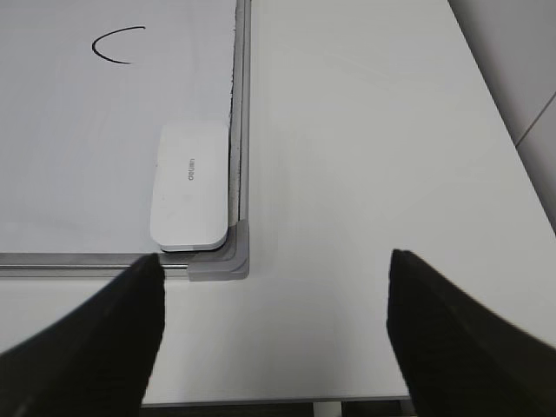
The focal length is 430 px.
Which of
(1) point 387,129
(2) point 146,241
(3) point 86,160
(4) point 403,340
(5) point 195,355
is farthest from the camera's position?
(1) point 387,129

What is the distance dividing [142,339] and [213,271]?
0.23 metres

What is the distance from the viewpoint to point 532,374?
66 mm

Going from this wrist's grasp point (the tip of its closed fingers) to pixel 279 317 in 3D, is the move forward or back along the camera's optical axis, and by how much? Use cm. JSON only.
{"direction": "forward", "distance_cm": 20.5}

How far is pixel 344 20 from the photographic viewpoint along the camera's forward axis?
1.818 feet

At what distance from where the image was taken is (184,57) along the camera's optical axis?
485 mm

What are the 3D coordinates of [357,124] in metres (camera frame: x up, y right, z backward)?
(0.071, 0.081, -0.447)

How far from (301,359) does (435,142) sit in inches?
10.17

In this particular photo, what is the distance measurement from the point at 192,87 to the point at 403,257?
1.280 ft

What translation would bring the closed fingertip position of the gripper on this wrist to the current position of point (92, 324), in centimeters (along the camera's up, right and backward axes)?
(0.0, -3.5, 3.9)

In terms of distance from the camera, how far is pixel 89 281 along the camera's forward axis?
0.34 meters

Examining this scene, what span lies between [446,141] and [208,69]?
26.6 centimetres

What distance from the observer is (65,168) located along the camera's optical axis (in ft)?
1.27

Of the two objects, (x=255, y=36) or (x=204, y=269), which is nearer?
(x=204, y=269)

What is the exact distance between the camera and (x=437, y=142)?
1.441 ft

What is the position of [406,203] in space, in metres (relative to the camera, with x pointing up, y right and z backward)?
(-0.010, 0.116, -0.392)

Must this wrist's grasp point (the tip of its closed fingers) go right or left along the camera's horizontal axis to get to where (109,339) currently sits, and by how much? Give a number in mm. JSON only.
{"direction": "left", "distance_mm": 32}

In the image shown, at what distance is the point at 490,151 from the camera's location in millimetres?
435

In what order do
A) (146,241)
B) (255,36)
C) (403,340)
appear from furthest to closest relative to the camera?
(255,36) → (146,241) → (403,340)

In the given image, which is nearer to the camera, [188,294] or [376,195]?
[188,294]

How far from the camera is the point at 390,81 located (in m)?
0.49

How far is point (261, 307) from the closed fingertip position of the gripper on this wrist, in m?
0.22

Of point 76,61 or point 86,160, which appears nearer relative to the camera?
point 86,160

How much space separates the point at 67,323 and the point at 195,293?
25.7cm

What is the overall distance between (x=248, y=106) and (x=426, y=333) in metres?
0.38

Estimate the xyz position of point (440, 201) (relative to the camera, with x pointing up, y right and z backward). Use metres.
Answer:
(-0.009, 0.148, -0.395)

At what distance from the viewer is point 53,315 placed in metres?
0.32
